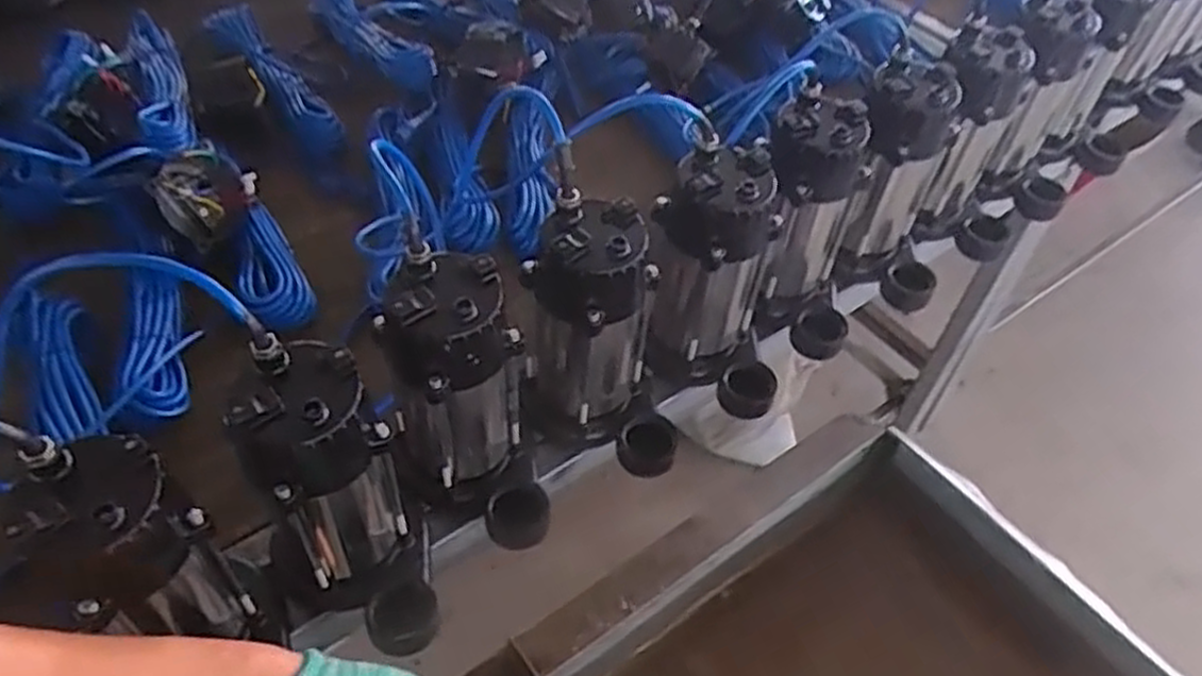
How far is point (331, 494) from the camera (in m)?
0.565
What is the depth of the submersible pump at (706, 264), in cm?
80.6
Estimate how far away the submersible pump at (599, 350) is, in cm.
75.5
